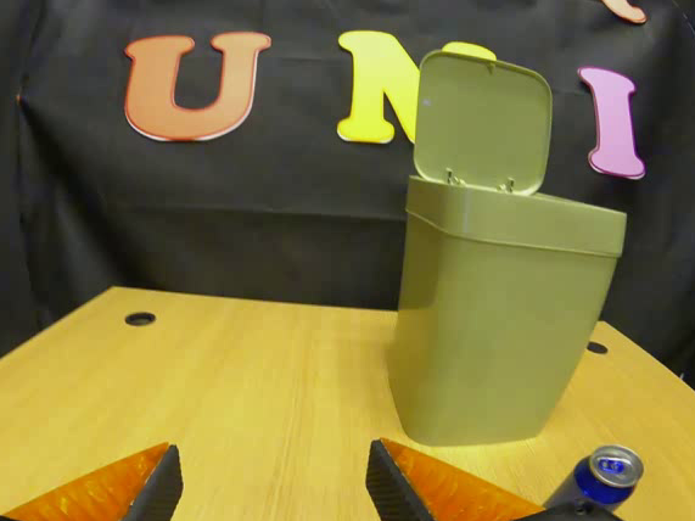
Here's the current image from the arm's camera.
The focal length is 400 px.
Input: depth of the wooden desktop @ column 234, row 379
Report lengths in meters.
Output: Around 0.398 meters
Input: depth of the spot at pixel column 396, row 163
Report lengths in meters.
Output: Around 0.742 meters
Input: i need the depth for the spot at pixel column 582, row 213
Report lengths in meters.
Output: Around 0.271 meters
